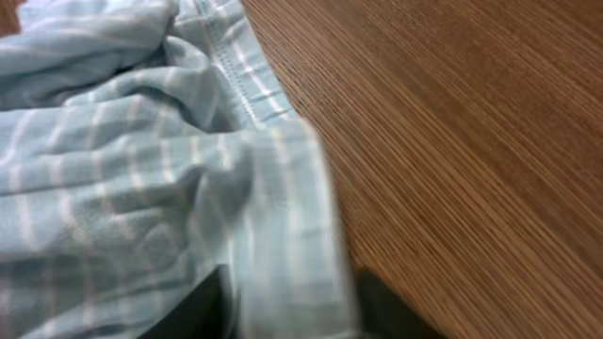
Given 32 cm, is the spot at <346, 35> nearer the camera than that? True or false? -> true
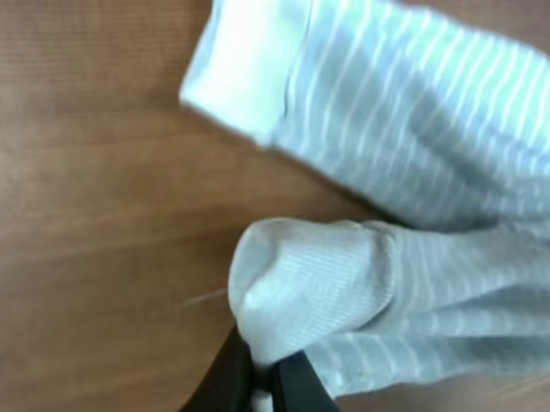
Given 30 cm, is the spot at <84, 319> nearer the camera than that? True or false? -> true
